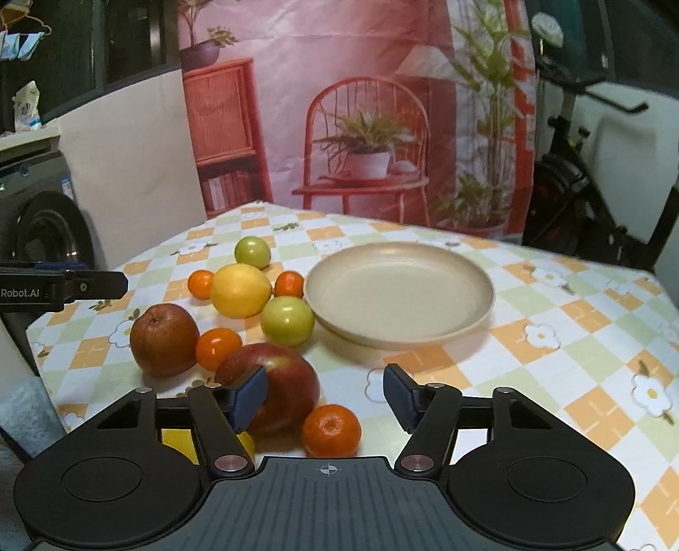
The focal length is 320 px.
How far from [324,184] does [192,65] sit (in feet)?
1.844

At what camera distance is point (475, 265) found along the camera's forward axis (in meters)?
0.329

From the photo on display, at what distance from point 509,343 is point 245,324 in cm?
26.0

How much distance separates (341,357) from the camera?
26.7cm

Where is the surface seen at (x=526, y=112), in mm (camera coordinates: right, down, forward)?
(779, -708, 884)

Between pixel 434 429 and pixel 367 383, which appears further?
pixel 367 383

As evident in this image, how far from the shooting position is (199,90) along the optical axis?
0.714m

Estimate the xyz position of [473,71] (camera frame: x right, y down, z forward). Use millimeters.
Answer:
(512, -773, 795)

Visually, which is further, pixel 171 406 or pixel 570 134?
pixel 570 134

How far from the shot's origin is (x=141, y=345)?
23.0 cm

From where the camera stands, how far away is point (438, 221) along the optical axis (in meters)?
1.082

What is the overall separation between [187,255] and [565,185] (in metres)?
1.308

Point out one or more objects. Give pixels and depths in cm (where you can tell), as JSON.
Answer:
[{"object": "lemon", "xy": [240, 296], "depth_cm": 30.1}, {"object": "green fruit", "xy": [287, 321], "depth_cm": 26.5}, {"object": "orange", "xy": [332, 430], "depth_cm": 17.6}, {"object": "yellow fruit", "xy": [180, 443]}, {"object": "beige plate", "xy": [467, 314]}, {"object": "red apple", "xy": [282, 392], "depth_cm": 18.3}]

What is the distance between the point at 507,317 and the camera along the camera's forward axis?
0.288 metres

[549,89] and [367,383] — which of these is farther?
[549,89]

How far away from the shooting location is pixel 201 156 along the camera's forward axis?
819 mm

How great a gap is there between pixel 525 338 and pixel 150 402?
301 millimetres

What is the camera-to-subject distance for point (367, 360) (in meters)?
0.261
